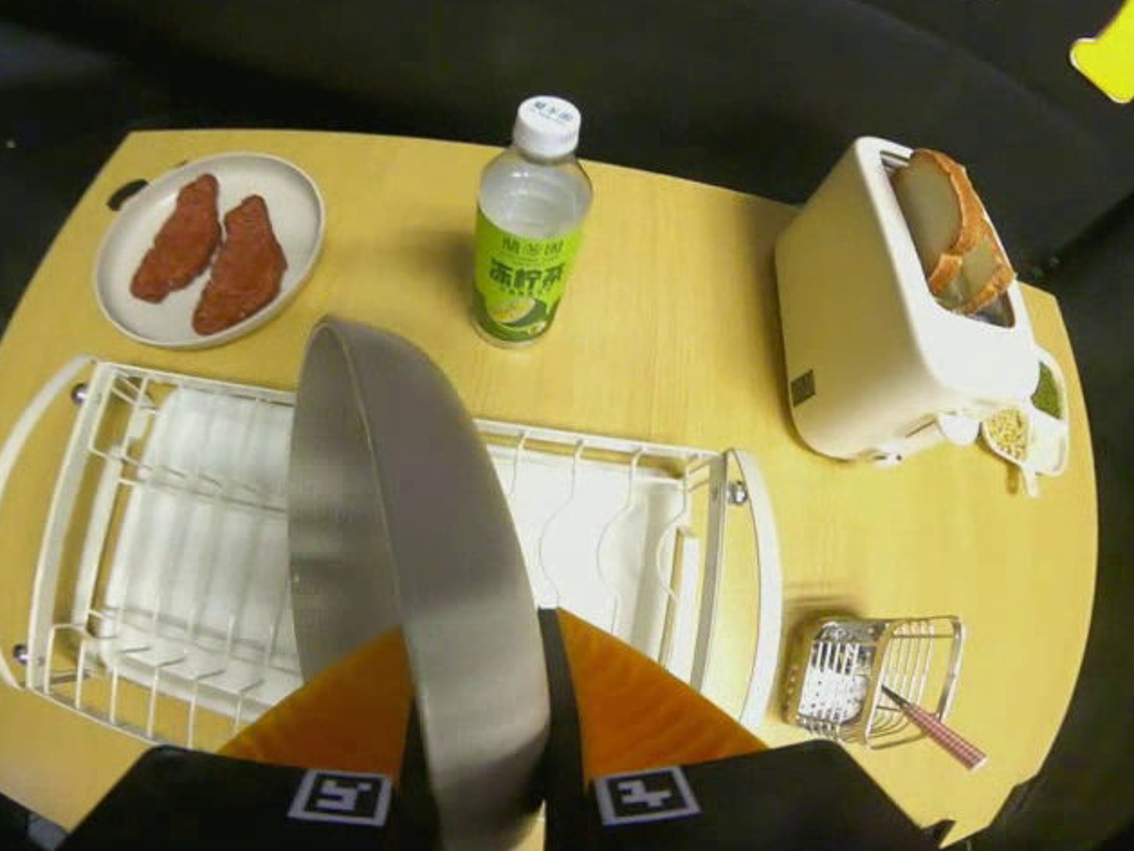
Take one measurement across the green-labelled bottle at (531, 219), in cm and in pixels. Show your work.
True size ~ 5.6 cm
Edges: (477, 215), (585, 224)
Size in pixels = sqrt((585 - 477)**2 + (224 - 215)**2) = 108 px
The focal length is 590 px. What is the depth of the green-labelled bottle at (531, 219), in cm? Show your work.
Depth = focal length * true size / size in pixels = 590 * 5.6 / 108 = 30.6 cm
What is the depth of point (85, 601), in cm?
30.8
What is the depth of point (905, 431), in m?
0.327
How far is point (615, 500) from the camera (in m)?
0.369
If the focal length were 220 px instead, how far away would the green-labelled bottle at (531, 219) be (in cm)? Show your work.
Depth = focal length * true size / size in pixels = 220 * 5.6 / 108 = 11.4 cm
